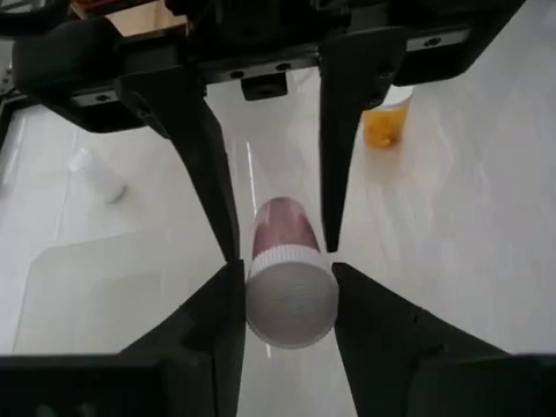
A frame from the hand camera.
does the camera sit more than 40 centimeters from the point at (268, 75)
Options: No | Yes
No
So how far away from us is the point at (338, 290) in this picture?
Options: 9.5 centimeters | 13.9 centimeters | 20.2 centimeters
9.5 centimeters
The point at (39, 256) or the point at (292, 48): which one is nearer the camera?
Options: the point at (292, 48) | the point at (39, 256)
the point at (292, 48)
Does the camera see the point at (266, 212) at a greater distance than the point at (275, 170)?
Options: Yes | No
No
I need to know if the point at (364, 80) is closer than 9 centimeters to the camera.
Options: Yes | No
No
